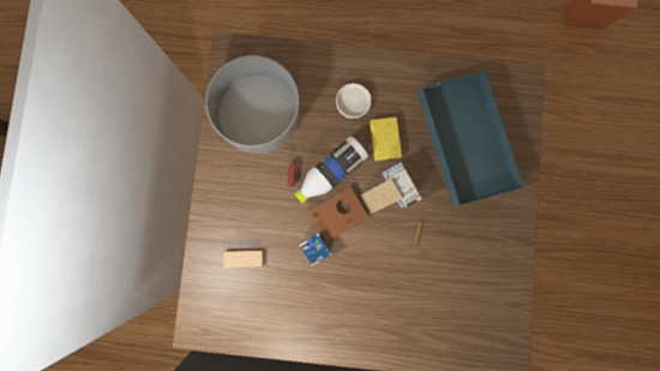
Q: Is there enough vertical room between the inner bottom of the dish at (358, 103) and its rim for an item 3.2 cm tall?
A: no
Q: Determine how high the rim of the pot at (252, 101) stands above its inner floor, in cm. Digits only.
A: 11.5
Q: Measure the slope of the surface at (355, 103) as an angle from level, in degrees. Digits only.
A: 0
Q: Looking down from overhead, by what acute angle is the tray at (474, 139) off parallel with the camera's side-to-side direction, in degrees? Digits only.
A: 74
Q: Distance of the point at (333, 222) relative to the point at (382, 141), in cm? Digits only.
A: 22.2
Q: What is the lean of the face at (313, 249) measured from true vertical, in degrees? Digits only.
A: 46
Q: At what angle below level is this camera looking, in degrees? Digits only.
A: 85
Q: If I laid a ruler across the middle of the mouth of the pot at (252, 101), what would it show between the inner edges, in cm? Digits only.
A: 19.3
